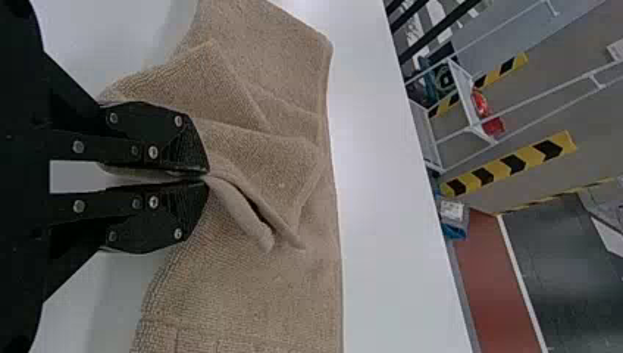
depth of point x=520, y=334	2.2 meters
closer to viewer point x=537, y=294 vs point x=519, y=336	Point x=519, y=336
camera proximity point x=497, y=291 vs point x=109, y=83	Point x=109, y=83
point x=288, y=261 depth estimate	0.3 meters
